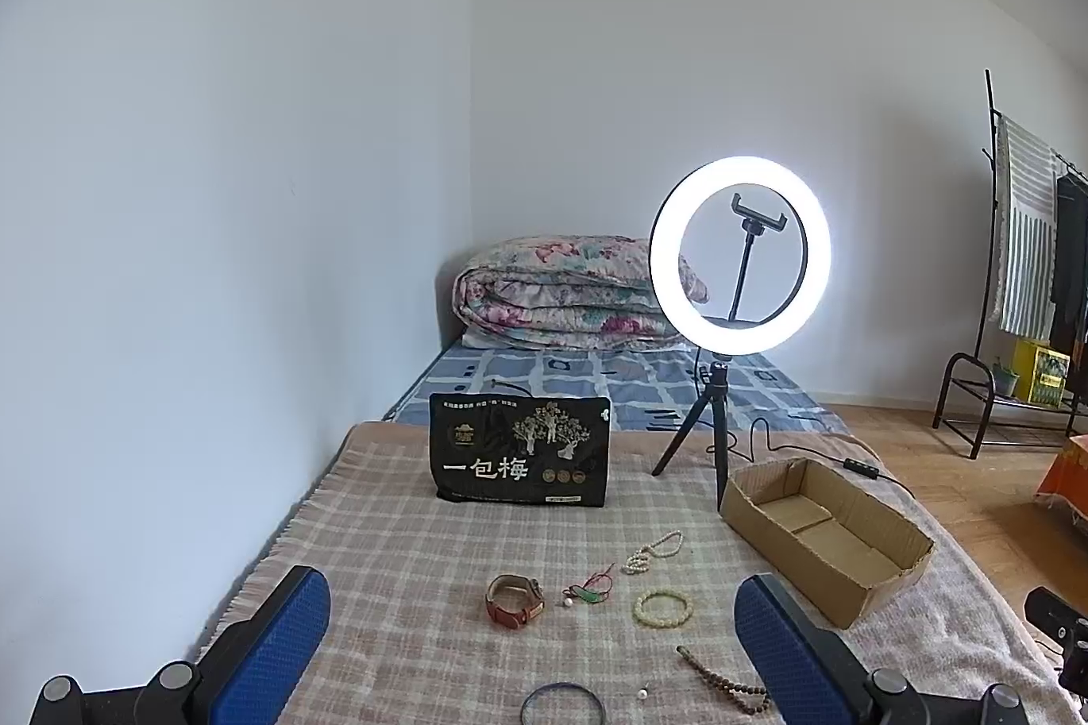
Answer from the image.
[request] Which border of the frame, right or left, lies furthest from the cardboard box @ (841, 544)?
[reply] left
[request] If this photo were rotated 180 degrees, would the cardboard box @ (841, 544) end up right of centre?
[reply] no
